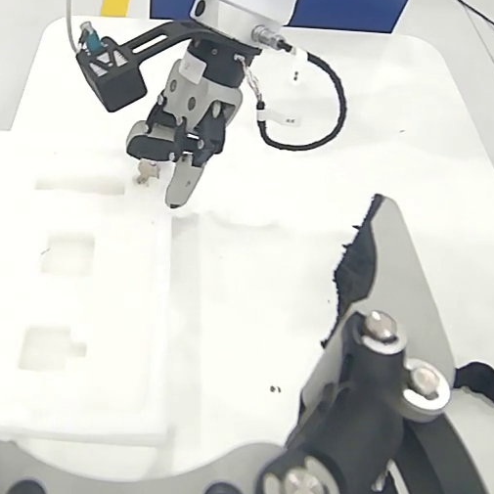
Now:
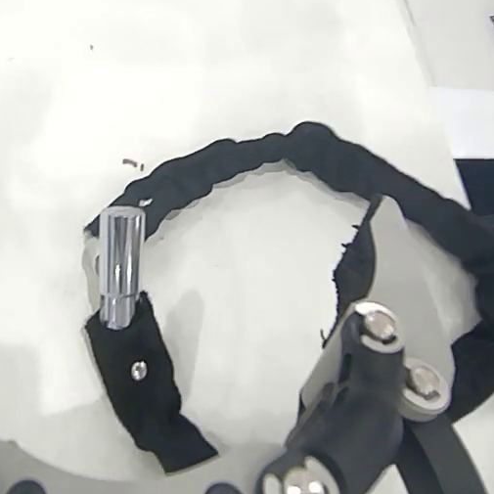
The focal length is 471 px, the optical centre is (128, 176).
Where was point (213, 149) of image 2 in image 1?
hidden
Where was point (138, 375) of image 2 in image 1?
out of view
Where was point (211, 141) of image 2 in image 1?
hidden
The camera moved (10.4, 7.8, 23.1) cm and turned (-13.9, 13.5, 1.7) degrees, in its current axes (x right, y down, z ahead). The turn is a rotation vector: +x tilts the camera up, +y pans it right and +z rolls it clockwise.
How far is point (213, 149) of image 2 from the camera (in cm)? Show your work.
Match in image 1: hidden, so can't triangulate
Depth ≈ 24.9 cm
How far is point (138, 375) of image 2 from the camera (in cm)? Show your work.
Match in image 1: out of view, so can't triangulate
Depth ≈ 19.0 cm
